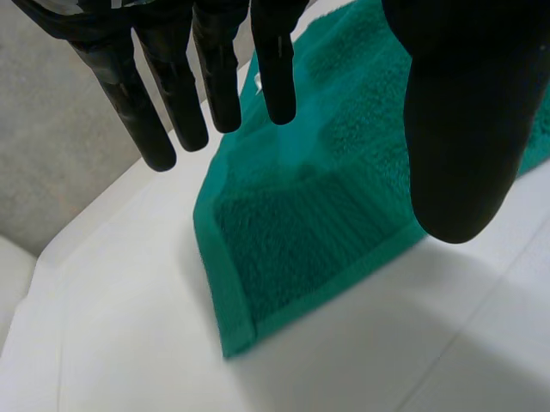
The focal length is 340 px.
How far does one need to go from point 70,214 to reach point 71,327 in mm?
319

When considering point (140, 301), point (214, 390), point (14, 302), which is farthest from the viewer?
point (14, 302)

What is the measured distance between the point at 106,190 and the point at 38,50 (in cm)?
20.9

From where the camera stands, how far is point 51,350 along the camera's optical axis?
25.7 cm

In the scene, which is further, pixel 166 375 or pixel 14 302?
pixel 14 302

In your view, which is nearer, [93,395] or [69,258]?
[93,395]

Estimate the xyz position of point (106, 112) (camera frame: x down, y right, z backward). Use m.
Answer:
(-0.148, -0.259, -0.515)

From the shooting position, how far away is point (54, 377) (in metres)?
0.233

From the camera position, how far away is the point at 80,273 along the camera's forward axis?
0.337 meters

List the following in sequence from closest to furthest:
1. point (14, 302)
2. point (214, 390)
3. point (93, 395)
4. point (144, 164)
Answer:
point (214, 390), point (93, 395), point (14, 302), point (144, 164)

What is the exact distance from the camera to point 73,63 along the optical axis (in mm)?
478

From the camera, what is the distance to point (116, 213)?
1.341ft

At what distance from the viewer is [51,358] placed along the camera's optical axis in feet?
0.822

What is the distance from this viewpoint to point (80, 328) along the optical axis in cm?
25.9

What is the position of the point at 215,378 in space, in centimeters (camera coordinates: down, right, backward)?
(9.2, -3.3, -18.1)

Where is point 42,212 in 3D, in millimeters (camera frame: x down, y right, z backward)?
(5, -355, -510)

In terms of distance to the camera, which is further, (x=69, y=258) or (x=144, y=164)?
(x=144, y=164)

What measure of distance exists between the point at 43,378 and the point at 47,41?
44.0 centimetres

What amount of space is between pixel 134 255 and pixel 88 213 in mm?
255

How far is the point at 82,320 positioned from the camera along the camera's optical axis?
0.872 ft

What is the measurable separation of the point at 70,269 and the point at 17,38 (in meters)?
0.324

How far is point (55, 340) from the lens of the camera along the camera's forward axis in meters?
0.266

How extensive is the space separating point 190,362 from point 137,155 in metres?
0.437
